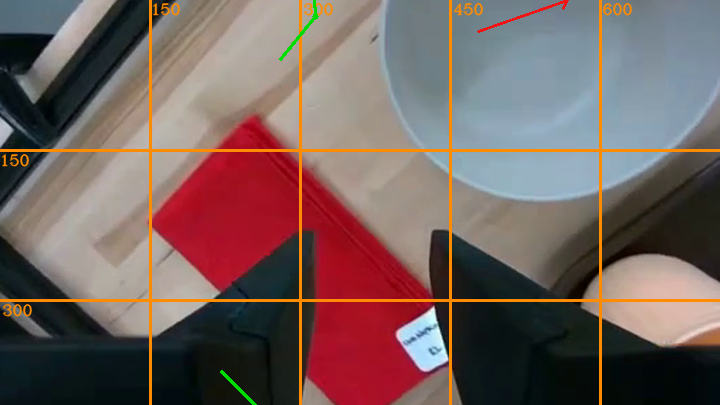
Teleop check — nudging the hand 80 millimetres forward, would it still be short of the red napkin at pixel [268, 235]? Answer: Yep
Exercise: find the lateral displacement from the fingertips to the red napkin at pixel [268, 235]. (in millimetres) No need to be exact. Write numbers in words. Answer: Left: sixty-one millimetres
